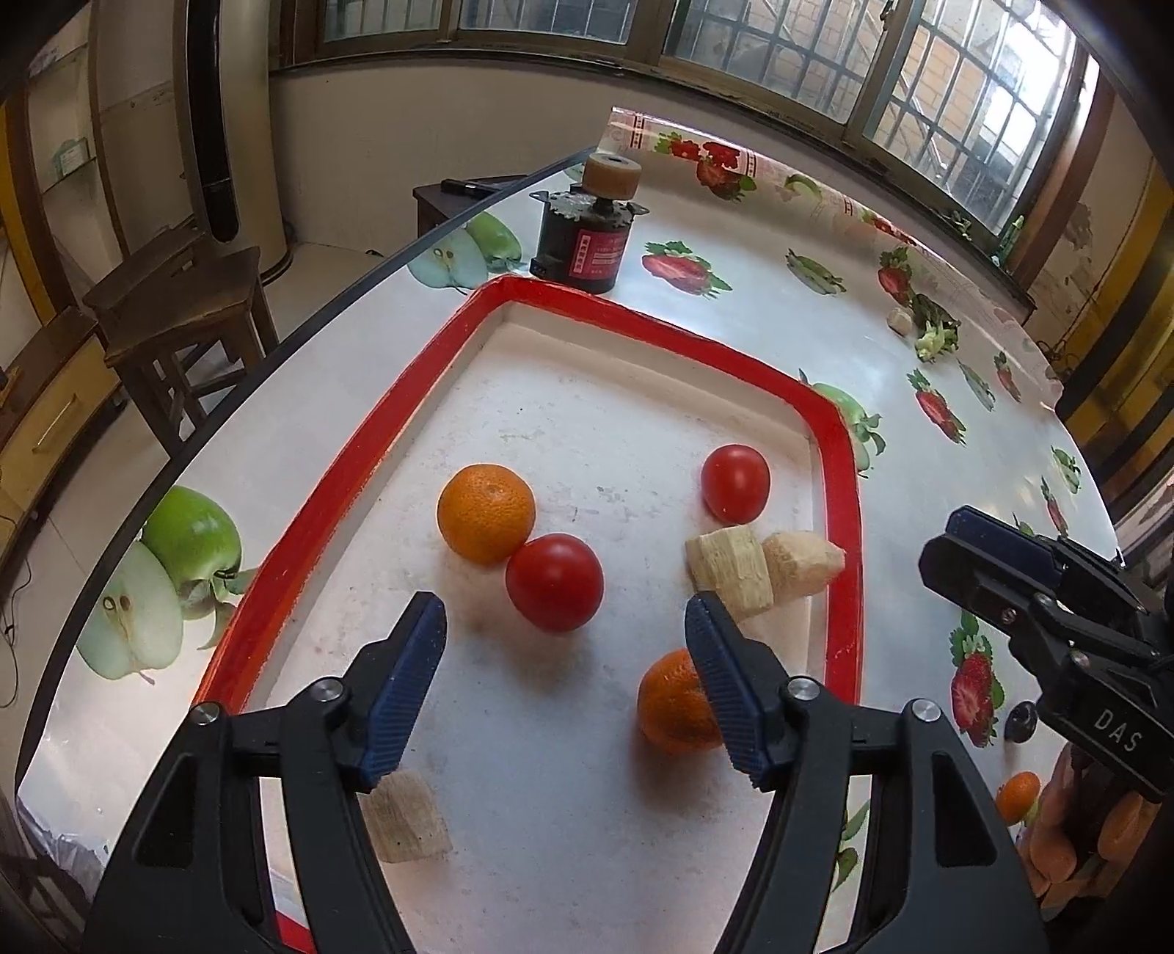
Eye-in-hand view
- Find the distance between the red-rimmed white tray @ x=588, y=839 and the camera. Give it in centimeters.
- ~11 centimeters
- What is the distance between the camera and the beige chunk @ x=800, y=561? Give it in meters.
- ~0.16 meters
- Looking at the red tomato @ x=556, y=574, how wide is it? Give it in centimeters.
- ~3 centimeters
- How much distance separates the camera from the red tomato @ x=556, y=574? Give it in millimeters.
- ~138 millimeters
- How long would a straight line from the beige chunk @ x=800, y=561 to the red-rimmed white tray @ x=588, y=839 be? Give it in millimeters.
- ~127 millimeters
